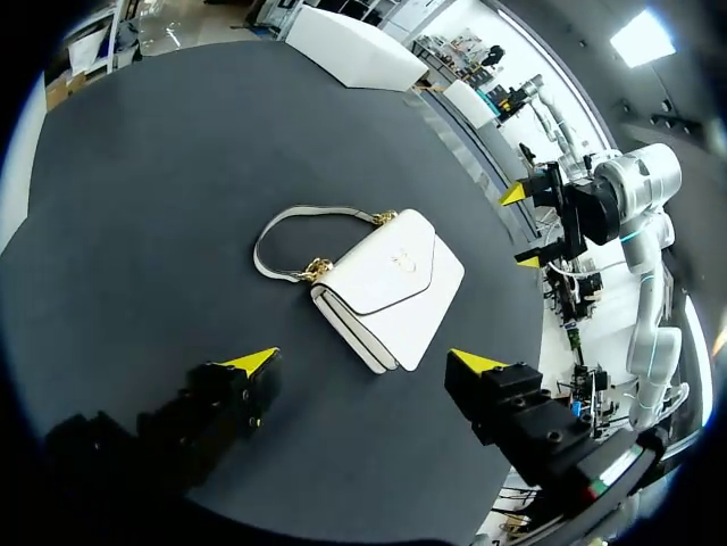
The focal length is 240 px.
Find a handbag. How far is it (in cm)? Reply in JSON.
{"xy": [384, 296], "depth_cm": 25.5}
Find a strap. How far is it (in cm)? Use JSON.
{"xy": [301, 209], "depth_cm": 29.9}
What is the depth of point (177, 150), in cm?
22.2
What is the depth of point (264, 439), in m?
0.184
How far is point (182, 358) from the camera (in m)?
0.170
